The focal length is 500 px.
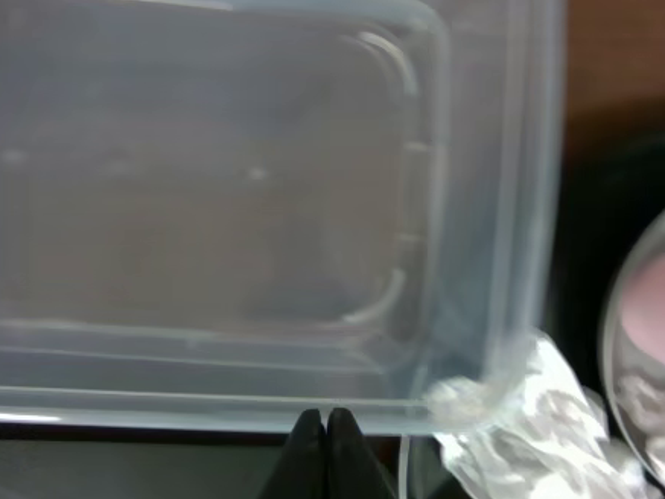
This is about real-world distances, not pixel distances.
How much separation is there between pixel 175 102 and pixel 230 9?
54mm

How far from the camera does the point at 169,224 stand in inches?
9.84

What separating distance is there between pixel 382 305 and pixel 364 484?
195mm

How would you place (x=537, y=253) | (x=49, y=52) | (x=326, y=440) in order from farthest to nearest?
1. (x=49, y=52)
2. (x=537, y=253)
3. (x=326, y=440)

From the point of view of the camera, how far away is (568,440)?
0.774ft

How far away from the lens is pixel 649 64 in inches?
10.73

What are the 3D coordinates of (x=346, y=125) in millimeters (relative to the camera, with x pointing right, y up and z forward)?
(7, 64, 256)

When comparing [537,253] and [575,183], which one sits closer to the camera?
[537,253]

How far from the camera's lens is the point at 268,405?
0.253 metres

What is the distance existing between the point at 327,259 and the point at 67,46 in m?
0.167

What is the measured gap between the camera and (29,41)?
244 millimetres

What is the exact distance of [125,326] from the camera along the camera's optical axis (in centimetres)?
24.9

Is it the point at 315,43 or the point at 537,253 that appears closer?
the point at 537,253

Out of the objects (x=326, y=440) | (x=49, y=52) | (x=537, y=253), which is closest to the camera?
(x=326, y=440)

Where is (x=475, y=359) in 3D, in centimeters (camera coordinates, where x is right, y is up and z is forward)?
(5.0, -3.9, 17.3)

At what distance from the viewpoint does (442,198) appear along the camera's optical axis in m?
0.260

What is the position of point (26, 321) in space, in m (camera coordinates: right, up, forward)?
(-0.153, -0.036, 0.245)

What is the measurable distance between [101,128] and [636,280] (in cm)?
27.9

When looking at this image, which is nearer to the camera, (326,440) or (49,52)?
(326,440)

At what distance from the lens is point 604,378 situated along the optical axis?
24.9 centimetres

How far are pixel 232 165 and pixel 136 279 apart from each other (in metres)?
0.075

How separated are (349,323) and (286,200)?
0.071 m

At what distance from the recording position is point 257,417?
252 millimetres
